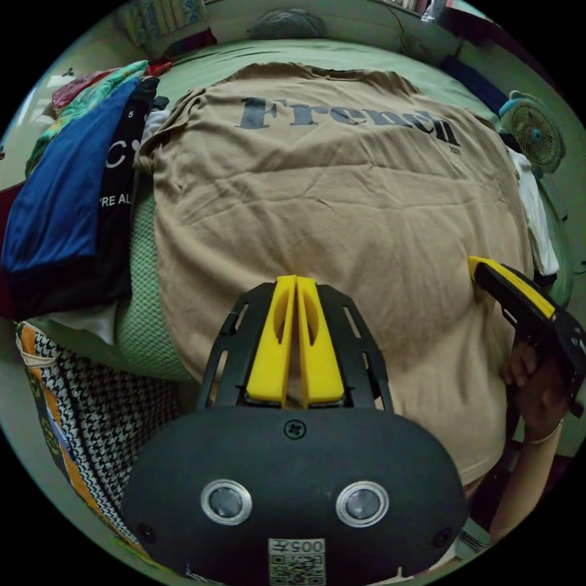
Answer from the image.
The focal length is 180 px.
Operator: For this image, is the surface at 341,143 less than 0.31 metres away from the camera?
Robot: Yes.
Operator: Would you say the surface at 454,287 sits under 0.3 metres away from the camera?
Robot: Yes.
Operator: how far away is the surface at 414,376 from the camera in this shot
Robot: ~0.17 metres.
Operator: What's the spatial distance between the surface at 270,223 and the surface at 454,287?
Robot: ~0.22 metres.
Operator: From this vantage point, how far off is the surface at 270,223?
Robot: ~0.18 metres.
Operator: Please compute the straight-line distance between the surface at 424,254 and the surface at 414,376.
Robot: ~0.14 metres.
